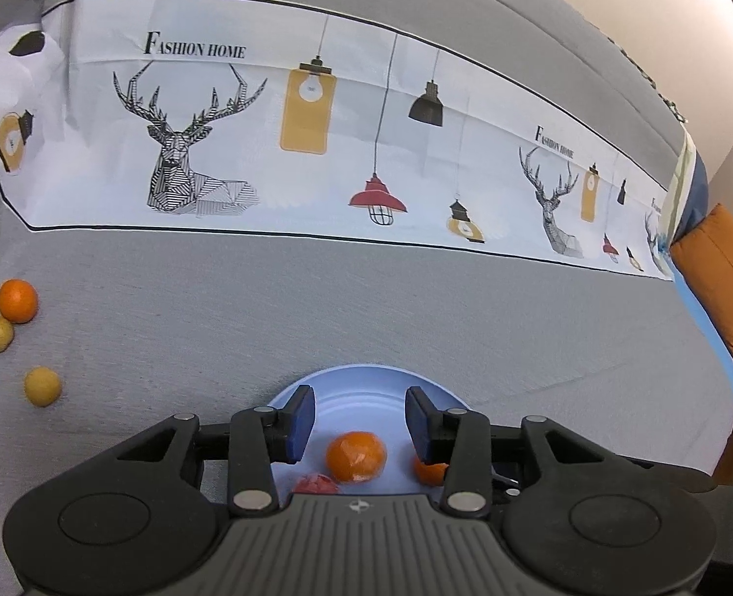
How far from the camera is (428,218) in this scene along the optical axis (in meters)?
0.487

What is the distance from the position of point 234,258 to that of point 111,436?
0.197 meters

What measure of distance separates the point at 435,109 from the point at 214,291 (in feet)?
1.287

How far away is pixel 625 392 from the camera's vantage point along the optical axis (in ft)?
1.326

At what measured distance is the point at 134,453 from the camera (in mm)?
66

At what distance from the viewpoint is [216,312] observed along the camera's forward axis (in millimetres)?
282

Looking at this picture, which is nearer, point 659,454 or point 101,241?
point 101,241

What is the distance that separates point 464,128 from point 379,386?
0.421 metres

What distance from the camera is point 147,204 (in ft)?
1.073

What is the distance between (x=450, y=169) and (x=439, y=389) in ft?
1.170

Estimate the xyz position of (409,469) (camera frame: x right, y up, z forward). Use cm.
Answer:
(3.2, -12.6, 24.6)

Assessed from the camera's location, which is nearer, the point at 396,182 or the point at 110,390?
the point at 110,390

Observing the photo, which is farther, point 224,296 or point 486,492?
point 224,296

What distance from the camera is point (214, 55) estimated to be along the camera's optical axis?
0.340m

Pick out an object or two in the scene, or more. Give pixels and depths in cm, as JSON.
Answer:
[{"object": "wrapped orange", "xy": [357, 457], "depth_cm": 21.3}]

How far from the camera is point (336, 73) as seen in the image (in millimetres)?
406

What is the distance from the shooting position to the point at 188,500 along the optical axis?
0.054 metres

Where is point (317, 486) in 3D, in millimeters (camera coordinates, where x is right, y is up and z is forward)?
(-29, -111, 195)
